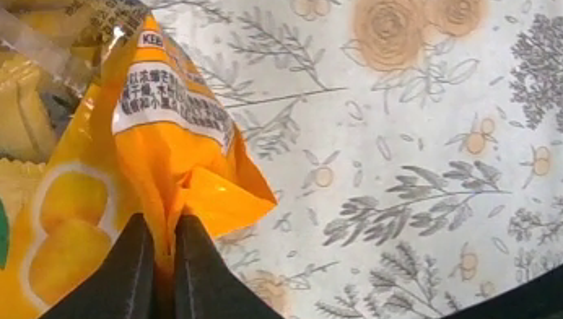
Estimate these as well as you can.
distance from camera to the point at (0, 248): 145 mm
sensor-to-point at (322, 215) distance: 324 mm
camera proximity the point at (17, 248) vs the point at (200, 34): The point at (17, 248)
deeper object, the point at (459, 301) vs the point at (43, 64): The point at (459, 301)
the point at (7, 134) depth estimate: 144 mm
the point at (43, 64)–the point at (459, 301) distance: 281 mm
